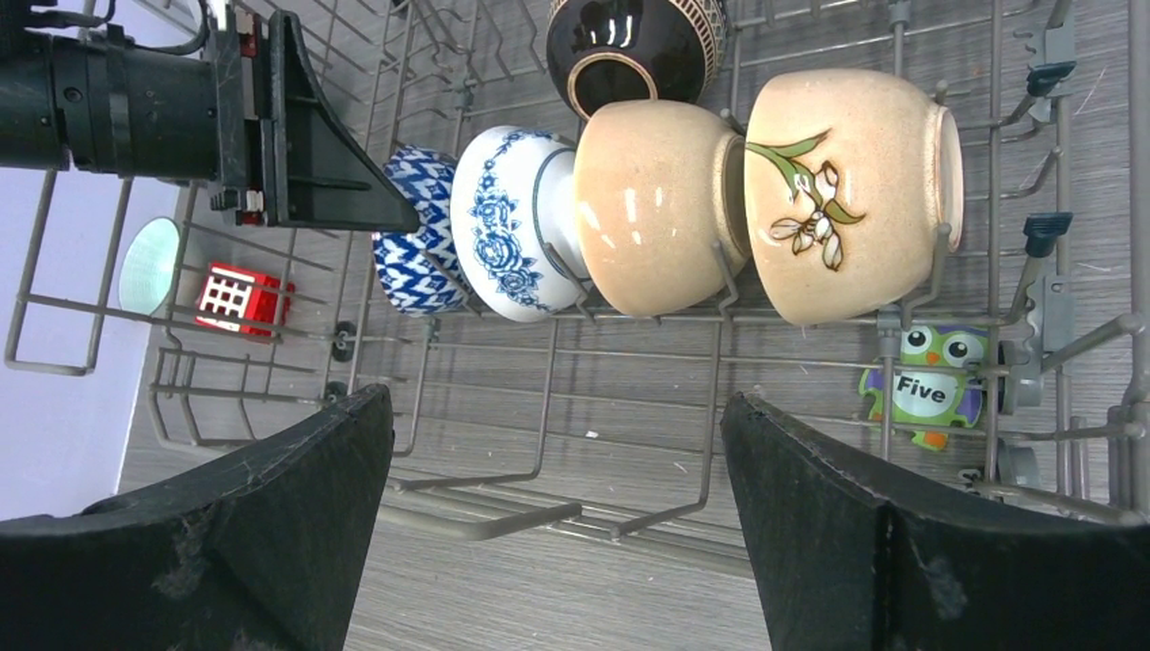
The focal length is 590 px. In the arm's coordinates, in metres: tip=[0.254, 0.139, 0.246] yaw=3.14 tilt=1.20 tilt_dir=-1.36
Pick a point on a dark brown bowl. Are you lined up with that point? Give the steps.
Dark brown bowl: pixel (632, 48)
Going straight down, the gripper lands at: (749, 457)
Gap right in the image: about -0.018 m
Gap up in the image: about 0.209 m
Image right, in the arm's axes = (cos(yaw), sin(yaw)) = (cos(3.14), sin(3.14)) = (-1.000, 0.002)
Image up, in the arm's axes = (-sin(yaw), cos(yaw)) = (-0.002, -1.000)
Move = gap right * image right + gap up * image up = -0.018 * (-1.000, 0.002) + 0.209 * (-0.002, -1.000) = (0.018, -0.209) m
Target = tip + move = (0.254, 0.139) + (0.018, -0.209) = (0.272, -0.070) m
Distance to move = sqrt(0.018^2 + (-0.209)^2) = 0.210 m
Lined up (within 0.02 m)? 0.210 >= 0.02, so no
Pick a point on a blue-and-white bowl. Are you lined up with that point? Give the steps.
Blue-and-white bowl: pixel (421, 290)
Going straight down, the gripper lands at: (749, 457)
Gap right in the image: about -0.170 m
Gap up in the image: about 0.103 m
Image right, in the arm's axes = (cos(yaw), sin(yaw)) = (cos(3.14), sin(3.14)) = (-1.000, 0.002)
Image up, in the arm's axes = (-sin(yaw), cos(yaw)) = (-0.002, -1.000)
Move = gap right * image right + gap up * image up = -0.170 * (-1.000, 0.002) + 0.103 * (-0.002, -1.000) = (0.170, -0.103) m
Target = tip + move = (0.254, 0.139) + (0.170, -0.103) = (0.424, 0.036) m
Distance to move = sqrt(0.170^2 + (-0.103)^2) = 0.199 m
Lined up (within 0.02 m)? 0.199 >= 0.02, so no
